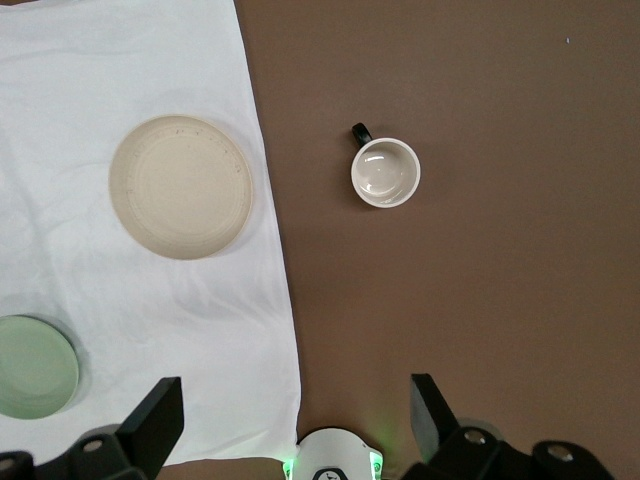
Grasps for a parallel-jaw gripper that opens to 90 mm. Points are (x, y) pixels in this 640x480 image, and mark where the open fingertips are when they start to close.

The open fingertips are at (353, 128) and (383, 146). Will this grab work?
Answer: No

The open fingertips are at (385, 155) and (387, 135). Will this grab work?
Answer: Yes

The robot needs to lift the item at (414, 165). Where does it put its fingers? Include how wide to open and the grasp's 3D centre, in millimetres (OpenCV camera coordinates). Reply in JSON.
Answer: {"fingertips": [[385, 157], [388, 132]], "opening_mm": 38, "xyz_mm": [98, -148, 593]}

